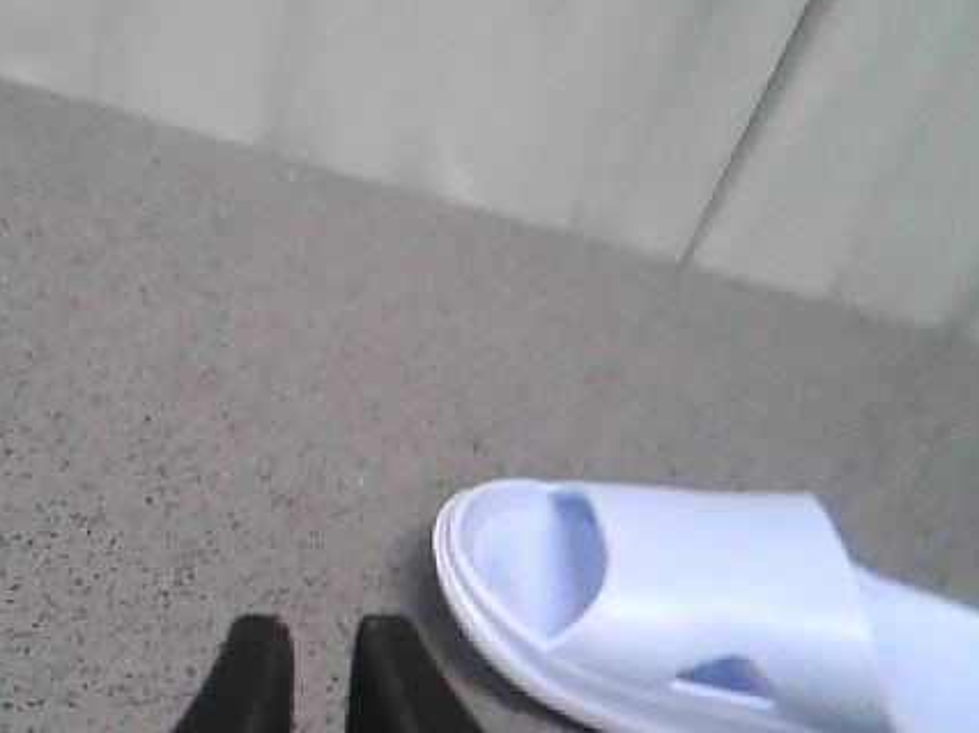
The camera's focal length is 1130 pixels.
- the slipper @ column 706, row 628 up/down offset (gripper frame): down by 11.1 cm
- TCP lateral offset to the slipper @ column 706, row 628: right by 11.1 cm
